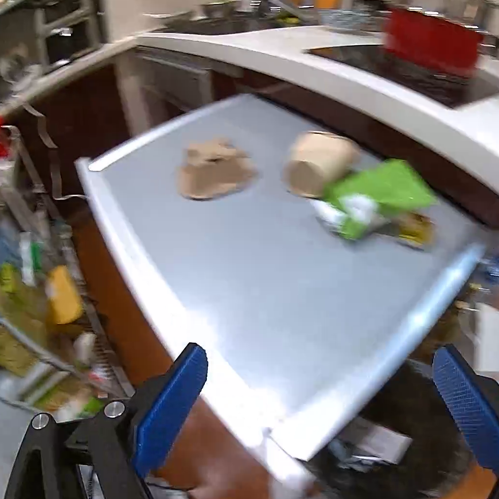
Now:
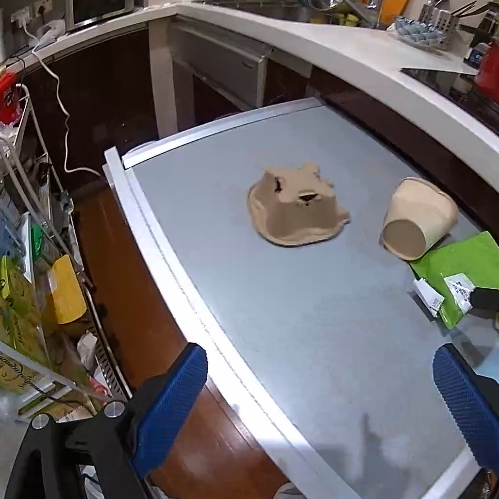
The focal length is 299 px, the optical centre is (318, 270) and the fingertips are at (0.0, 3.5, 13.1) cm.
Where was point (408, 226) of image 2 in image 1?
[302, 166]
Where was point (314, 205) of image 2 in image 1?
[223, 165]
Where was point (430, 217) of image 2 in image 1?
[327, 157]
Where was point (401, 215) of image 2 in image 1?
[297, 160]
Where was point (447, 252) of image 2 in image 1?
[349, 184]
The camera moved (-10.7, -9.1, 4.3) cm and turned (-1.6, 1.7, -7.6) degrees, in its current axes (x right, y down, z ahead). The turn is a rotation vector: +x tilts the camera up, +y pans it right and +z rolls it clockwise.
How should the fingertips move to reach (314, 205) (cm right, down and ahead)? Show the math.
Match in image 1: (223, 165)
Lens distortion: too large to triangulate
Depth ≈ 29.6 cm
Right of the camera ≈ -0.4 cm
Down from the camera ≈ -6.6 cm
Offset = (right, down, depth) − fingertips = (-0.4, -6.6, 29.6) − (0.0, 3.5, 13.1) = (-0.4, -10.1, 16.5) cm
If I closed now, would that point be between the fingertips? no
